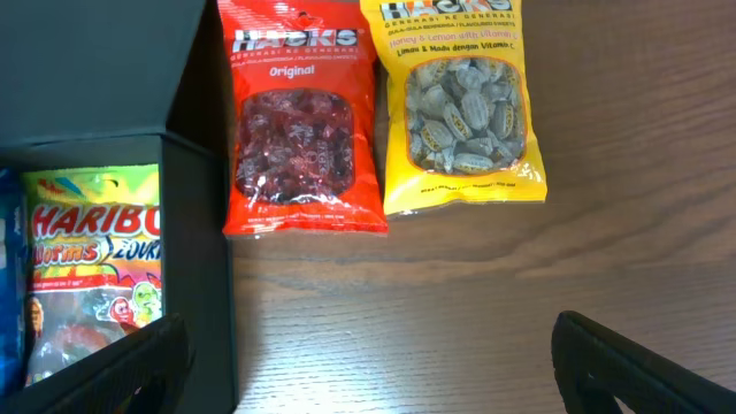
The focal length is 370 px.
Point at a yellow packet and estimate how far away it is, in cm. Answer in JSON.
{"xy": [464, 156], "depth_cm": 24.1}
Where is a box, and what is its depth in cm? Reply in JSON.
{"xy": [113, 99], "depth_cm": 20.7}
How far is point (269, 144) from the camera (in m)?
0.245
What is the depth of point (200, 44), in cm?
23.8
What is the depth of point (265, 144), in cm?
24.5
